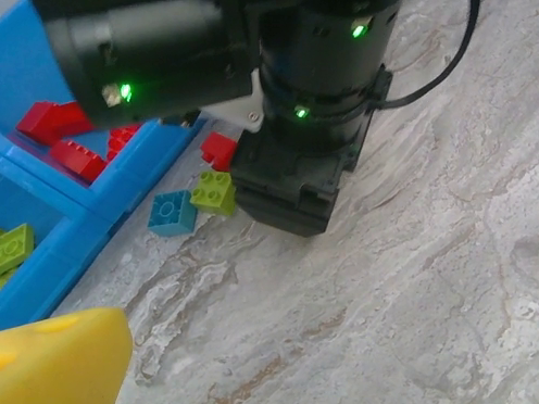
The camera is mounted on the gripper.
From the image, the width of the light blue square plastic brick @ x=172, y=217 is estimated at 3.9 centimeters.
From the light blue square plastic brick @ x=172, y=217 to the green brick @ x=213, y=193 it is 4.0 centimeters.
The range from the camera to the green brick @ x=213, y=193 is 34.9 centimeters.
